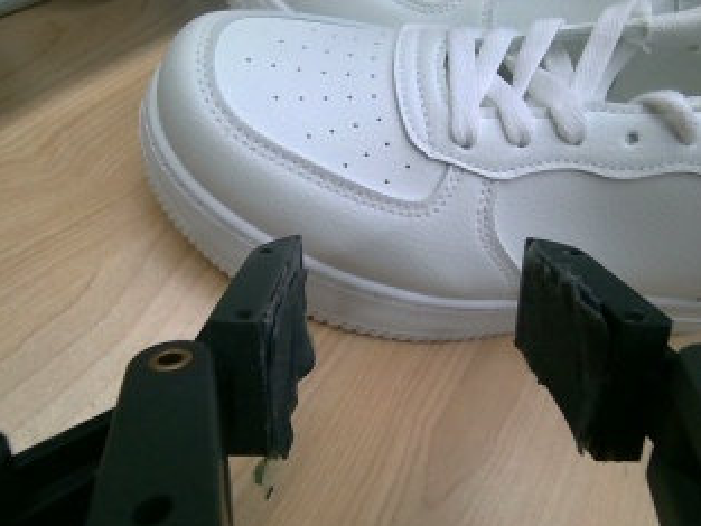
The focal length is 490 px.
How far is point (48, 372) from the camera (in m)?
0.14
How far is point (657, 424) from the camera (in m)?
0.07
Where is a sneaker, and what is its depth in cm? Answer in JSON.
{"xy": [343, 133], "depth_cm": 14.1}
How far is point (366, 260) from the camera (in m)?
0.15
